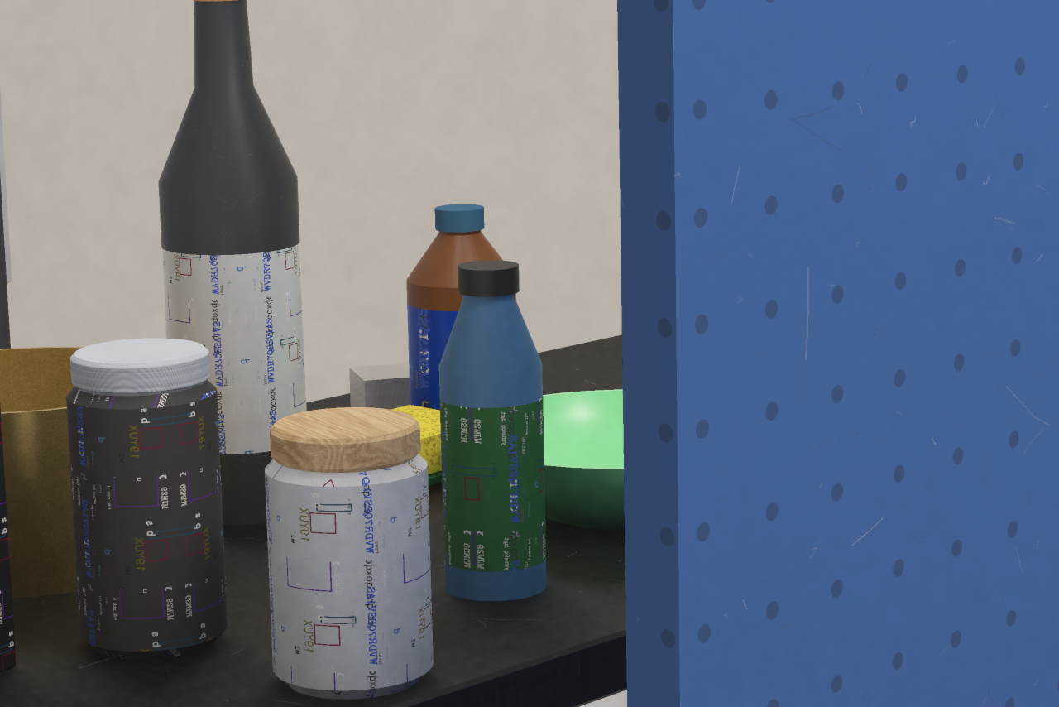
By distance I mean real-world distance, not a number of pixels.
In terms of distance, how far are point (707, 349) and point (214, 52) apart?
0.762 m

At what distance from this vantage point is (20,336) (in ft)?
14.133

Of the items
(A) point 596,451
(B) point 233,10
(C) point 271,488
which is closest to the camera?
(C) point 271,488

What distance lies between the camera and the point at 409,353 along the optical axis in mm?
1635

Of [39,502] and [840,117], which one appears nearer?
[840,117]

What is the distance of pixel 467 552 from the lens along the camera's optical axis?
130.5 centimetres

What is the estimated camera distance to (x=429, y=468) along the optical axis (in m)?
1.530

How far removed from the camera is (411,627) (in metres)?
1.166

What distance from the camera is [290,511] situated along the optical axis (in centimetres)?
115.0

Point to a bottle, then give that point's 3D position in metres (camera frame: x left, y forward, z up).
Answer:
(492, 442), at (0.018, 1.290, -0.043)

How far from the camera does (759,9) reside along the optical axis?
2.346 ft

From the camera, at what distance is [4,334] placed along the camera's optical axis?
3106 millimetres

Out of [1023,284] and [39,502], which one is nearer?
[1023,284]

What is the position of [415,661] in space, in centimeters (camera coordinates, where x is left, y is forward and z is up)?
(5.0, 117.1, -13.5)

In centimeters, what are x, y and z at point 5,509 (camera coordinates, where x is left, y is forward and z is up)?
(23.8, 120.5, -7.1)

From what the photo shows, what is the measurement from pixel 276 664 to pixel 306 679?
0.022m

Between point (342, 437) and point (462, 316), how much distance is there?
0.169 m

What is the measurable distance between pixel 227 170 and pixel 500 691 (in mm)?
368
